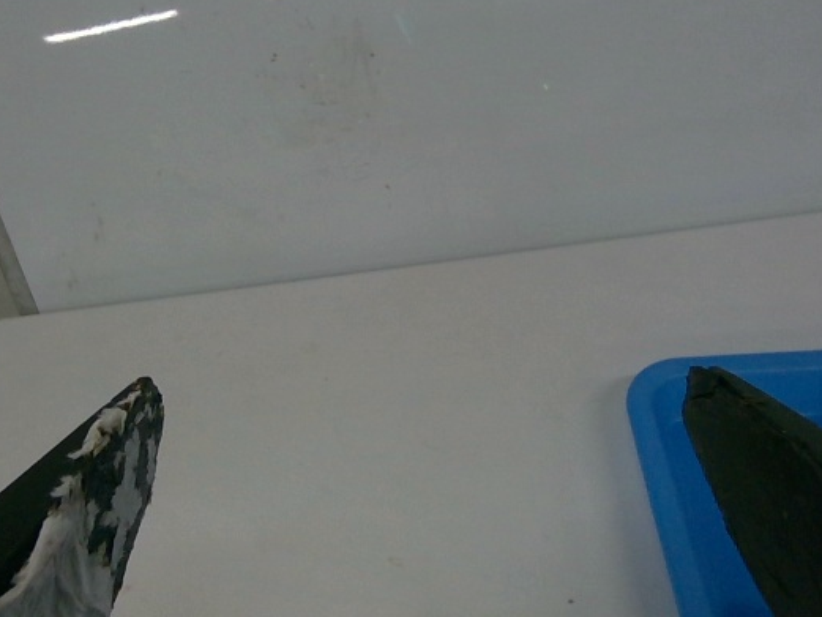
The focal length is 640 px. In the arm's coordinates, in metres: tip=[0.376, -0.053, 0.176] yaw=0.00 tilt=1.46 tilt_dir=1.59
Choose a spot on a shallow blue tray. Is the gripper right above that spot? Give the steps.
Shallow blue tray: pixel (819, 384)
Going straight down, the gripper lands: below the picture
Error right in the picture ≈ 0.196 m
Error up in the picture ≈ 0.163 m
Picture right, in the arm's axes = (cos(yaw), sin(yaw)) = (cos(0.00), sin(0.00)) = (1.000, 0.000)
Picture up, in the arm's axes = (-sin(yaw), cos(yaw)) = (0.000, 1.000)
Move = error right × picture right + error up × picture up = 0.196 × (1.000, 0.000) + 0.163 × (0.000, 1.000) = (0.196, 0.163) m
Goal = tip + move = (0.376, -0.053) + (0.196, 0.163) = (0.572, 0.110) m
Length of the move = √(0.196² + 0.163²) = 0.255 m
Lined up (within 0.02 m)? 0.255 ≥ 0.02, so no
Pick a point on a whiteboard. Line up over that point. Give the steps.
Whiteboard: pixel (251, 71)
Going straight down, the gripper lands: below the picture
Error right in the picture ≈ -0.119 m
Error up in the picture ≈ 0.420 m
Picture right, in the arm's axes = (cos(yaw), sin(yaw)) = (cos(0.00), sin(0.00)) = (1.000, 0.000)
Picture up, in the arm's axes = (-sin(yaw), cos(yaw)) = (0.000, 1.000)
Move = error right × picture right + error up × picture up = -0.119 × (1.000, 0.000) + 0.420 × (0.000, 1.000) = (-0.119, 0.420) m
Goal = tip + move = (0.376, -0.053) + (-0.119, 0.420) = (0.257, 0.367) m
Length of the move = √((-0.119)² + 0.420²) = 0.437 m
Lined up already (within 0.02 m)? 0.437 ≥ 0.02, so no
